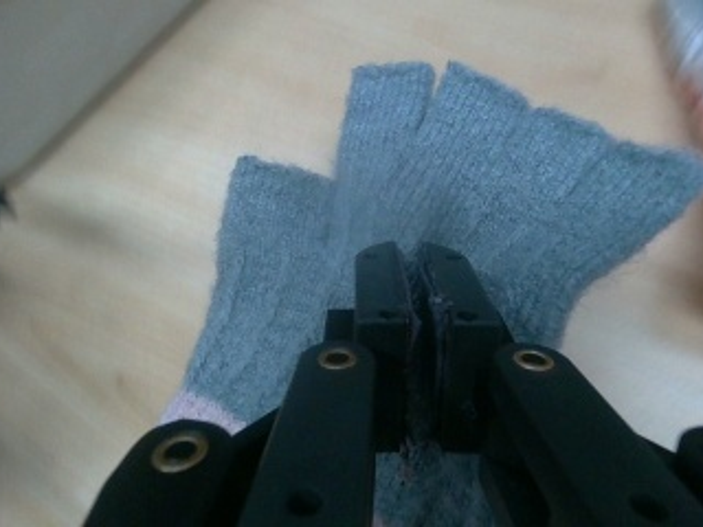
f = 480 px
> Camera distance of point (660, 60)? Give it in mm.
223 millimetres
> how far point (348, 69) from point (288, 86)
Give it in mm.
32 millimetres
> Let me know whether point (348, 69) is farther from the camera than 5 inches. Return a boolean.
true
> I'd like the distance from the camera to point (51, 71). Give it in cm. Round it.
23 centimetres
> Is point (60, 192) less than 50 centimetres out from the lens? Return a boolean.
true
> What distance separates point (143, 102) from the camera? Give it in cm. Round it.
25 centimetres
